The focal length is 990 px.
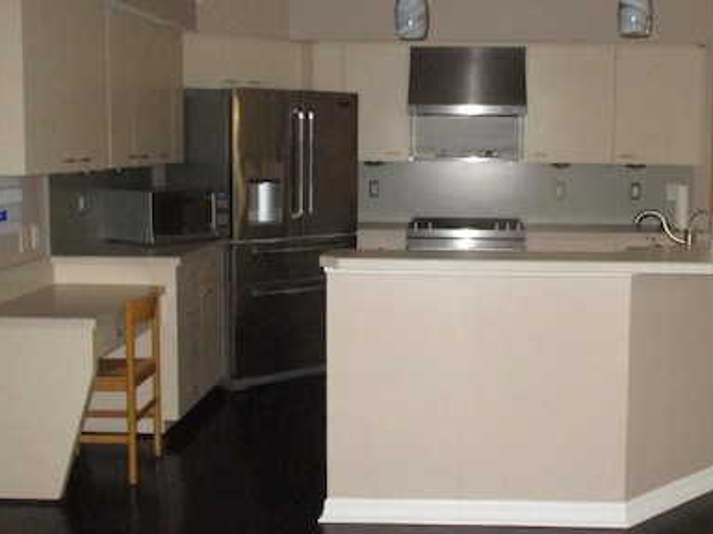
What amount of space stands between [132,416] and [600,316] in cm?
206

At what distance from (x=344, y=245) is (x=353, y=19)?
59.9 inches

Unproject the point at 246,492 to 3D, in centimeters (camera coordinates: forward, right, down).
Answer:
(430, -47, 96)

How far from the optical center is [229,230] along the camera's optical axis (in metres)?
5.85

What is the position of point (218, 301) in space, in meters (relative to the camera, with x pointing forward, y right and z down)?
(5.77, -0.79, 0.20)

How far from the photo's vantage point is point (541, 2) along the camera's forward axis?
20.9 ft

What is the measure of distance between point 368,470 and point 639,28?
207 cm

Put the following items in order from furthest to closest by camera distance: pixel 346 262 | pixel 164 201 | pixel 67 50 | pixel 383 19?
pixel 383 19
pixel 164 201
pixel 67 50
pixel 346 262

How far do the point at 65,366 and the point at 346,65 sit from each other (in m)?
3.24

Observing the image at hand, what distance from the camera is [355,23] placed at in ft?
21.4

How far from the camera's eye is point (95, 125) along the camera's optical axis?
4.79 metres

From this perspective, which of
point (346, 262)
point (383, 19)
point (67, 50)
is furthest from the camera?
point (383, 19)

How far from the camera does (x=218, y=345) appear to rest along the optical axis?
5.80 m

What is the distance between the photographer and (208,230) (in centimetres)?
575

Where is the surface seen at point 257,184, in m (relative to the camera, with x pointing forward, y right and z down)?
(5.89, -0.58, -0.49)

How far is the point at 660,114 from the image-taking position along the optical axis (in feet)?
21.0

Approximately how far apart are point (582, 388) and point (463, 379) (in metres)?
0.46

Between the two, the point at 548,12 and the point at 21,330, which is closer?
the point at 21,330

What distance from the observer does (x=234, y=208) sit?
19.2 ft

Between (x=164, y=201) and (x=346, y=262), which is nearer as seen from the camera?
(x=346, y=262)

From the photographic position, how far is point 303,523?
3.90 m

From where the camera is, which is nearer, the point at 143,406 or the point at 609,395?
the point at 609,395

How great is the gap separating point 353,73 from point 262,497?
332cm
